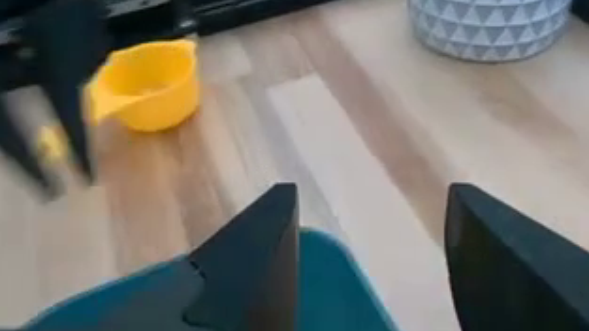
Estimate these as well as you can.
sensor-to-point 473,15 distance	440 mm.
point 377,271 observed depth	343 mm.
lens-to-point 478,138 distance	410 mm.
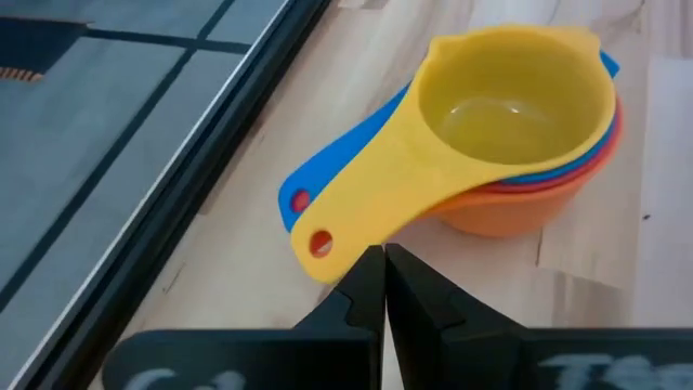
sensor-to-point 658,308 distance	142 mm.
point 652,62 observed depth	203 mm.
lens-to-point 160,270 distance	199 mm.
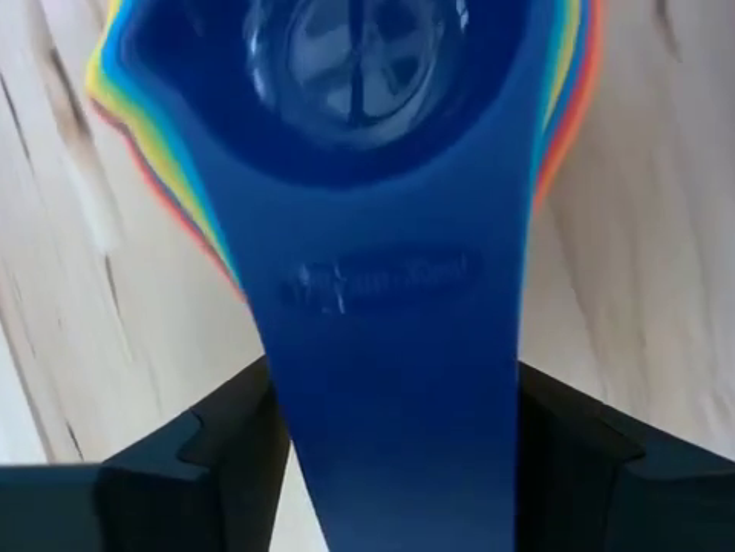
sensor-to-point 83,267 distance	151 mm.
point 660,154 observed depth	125 mm.
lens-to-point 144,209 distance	147 mm.
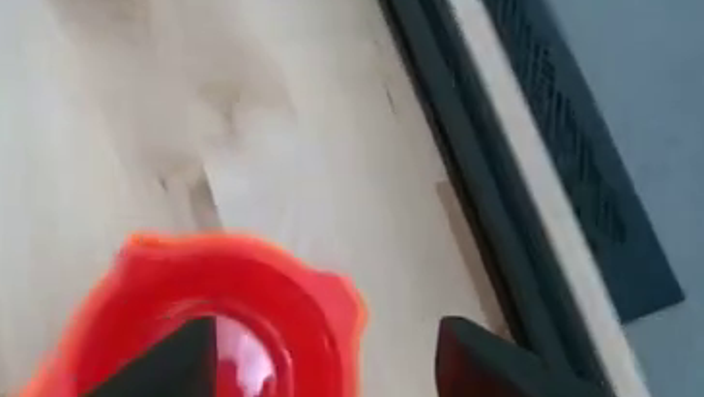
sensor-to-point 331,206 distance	248 mm.
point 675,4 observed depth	1344 mm.
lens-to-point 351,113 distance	261 mm.
